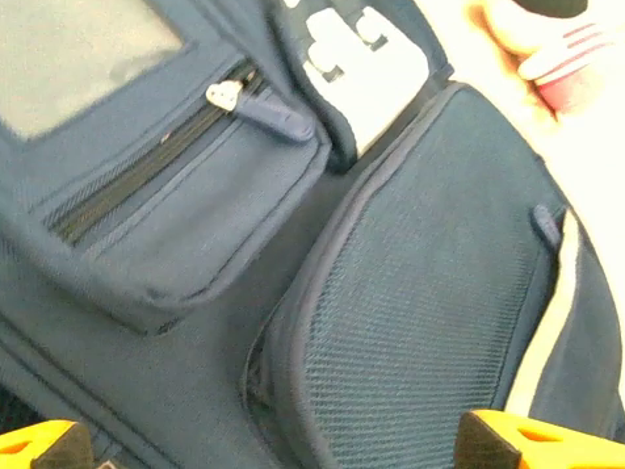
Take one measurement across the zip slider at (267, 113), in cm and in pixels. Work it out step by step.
True size ≈ 4.1 cm
Opposite edges: (210, 85), (311, 136)
Apparent size = √((311 − 210)² + (136 − 85)²) = 113 px
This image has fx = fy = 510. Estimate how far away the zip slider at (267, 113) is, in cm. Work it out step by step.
Depth = focal length × true size / apparent size = 510 × 4.1 / 113 = 18.5 cm
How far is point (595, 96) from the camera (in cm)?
48.2
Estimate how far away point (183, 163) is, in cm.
15.7
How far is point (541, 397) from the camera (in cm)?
20.8
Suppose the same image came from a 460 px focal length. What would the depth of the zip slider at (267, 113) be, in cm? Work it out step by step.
Depth = focal length × true size / apparent size = 460 × 4.1 / 113 = 16.7 cm
